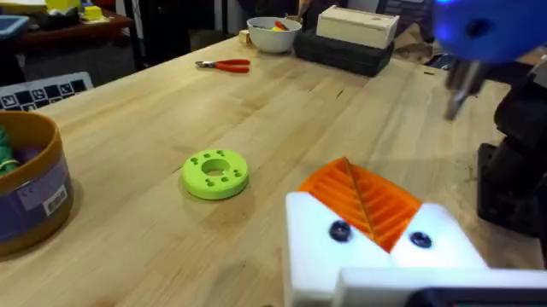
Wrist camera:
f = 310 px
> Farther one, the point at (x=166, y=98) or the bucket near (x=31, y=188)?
The point at (x=166, y=98).
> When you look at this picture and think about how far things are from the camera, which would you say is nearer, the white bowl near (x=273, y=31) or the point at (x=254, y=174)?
The point at (x=254, y=174).
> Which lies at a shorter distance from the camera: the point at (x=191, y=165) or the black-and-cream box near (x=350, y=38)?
The point at (x=191, y=165).
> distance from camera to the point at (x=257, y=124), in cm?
About 55.7 centimeters.
